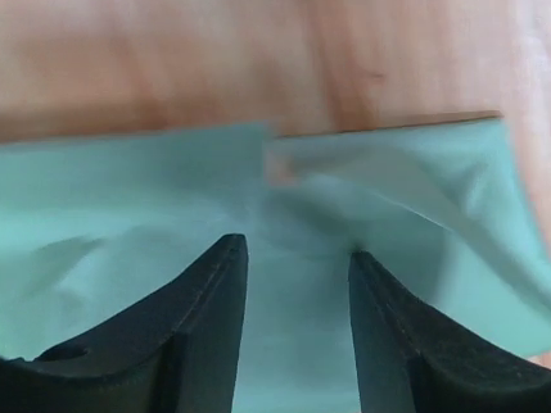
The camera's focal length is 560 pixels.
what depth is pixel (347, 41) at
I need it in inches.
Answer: 6.0in
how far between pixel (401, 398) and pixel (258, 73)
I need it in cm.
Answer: 11.0cm
